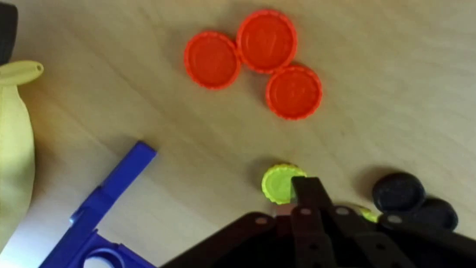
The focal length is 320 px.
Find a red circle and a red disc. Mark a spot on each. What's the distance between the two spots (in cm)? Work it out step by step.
Red circle: at (212, 61), depth ≈ 17.5 cm
Red disc: at (293, 90), depth ≈ 17.7 cm
Gap across the image ≈ 4.8 cm
Depth gap = 17.7 - 17.5 = 0.2 cm
Distance = sqrt(gap across the image^2 + depth gap^2) = sqrt(4.8^2 + 0.2^2) = 4.8 cm
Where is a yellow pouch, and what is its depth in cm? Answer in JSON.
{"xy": [1, 147], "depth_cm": 21.0}
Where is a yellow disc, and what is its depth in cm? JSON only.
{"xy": [276, 181], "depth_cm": 21.3}
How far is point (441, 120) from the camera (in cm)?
17.9
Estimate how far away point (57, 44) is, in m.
0.192
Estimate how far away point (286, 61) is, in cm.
16.9
